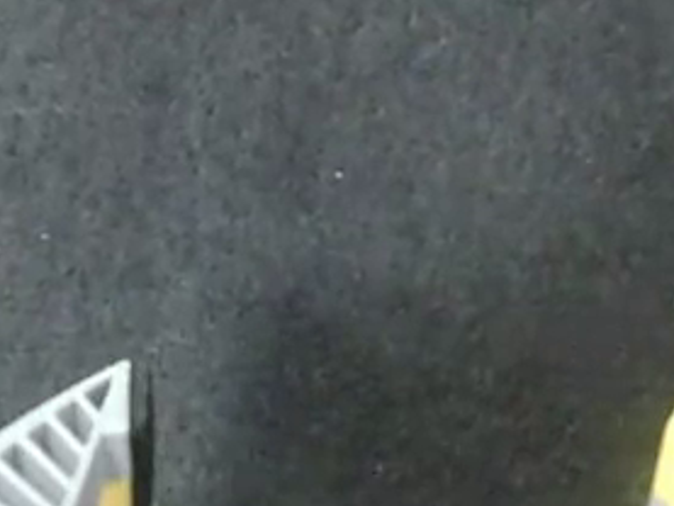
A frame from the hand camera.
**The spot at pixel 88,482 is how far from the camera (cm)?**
10.5 cm

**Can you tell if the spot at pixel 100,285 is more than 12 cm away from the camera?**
Yep

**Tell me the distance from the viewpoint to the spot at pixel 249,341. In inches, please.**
5.8 in

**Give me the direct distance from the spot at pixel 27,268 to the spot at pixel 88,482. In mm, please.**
48 mm

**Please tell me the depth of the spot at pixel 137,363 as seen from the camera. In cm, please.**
14.6 cm

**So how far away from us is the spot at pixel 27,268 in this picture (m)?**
0.145 m

